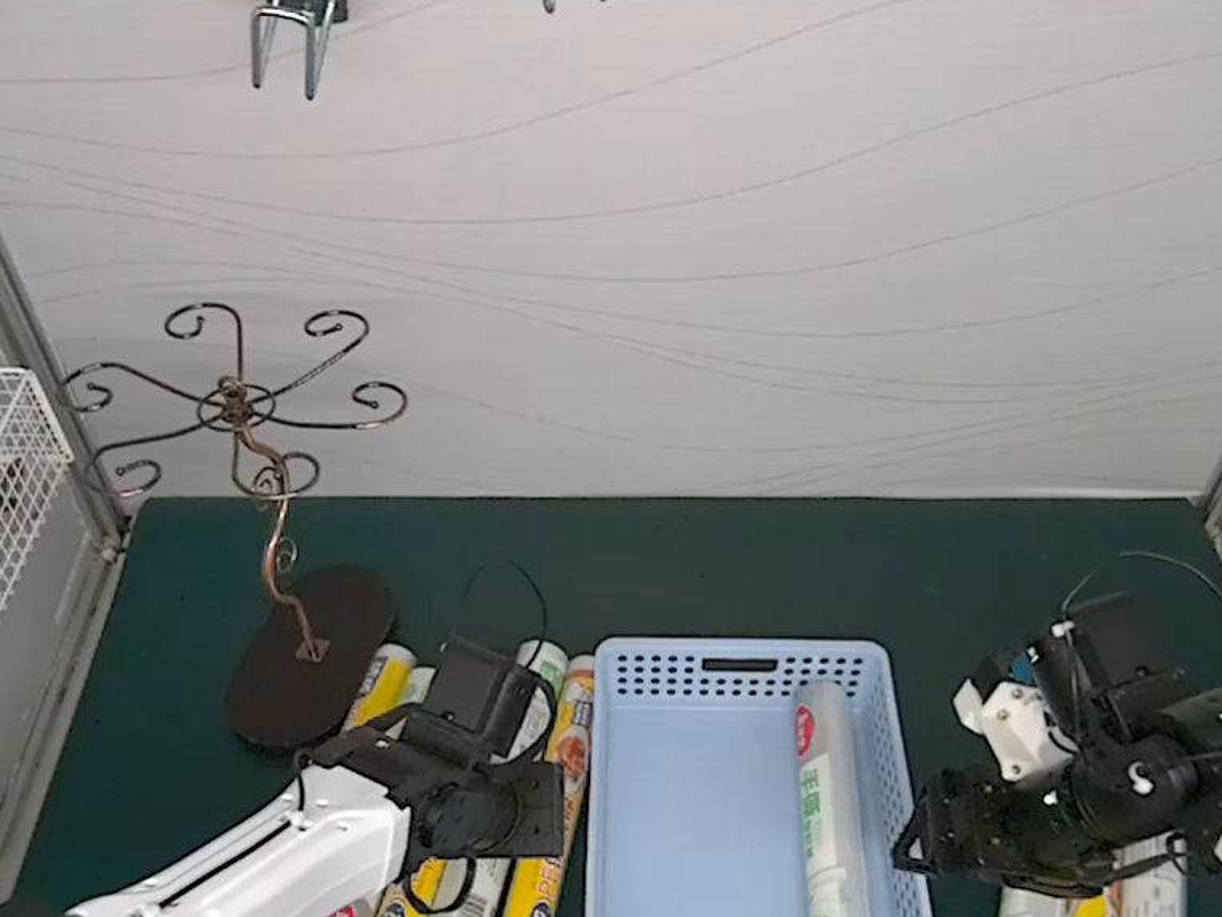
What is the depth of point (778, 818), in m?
0.993
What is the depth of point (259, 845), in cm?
54.8
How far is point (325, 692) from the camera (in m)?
1.072
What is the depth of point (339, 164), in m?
0.964
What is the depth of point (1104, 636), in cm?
61.9
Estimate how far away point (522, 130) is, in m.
0.953
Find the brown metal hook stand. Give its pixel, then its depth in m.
(242, 412), 0.858 m
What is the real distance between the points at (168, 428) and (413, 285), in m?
0.311
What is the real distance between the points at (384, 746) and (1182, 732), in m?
0.411
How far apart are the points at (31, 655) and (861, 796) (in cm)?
81.5
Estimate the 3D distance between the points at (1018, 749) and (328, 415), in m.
0.532
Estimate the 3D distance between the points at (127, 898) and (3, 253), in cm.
74.6
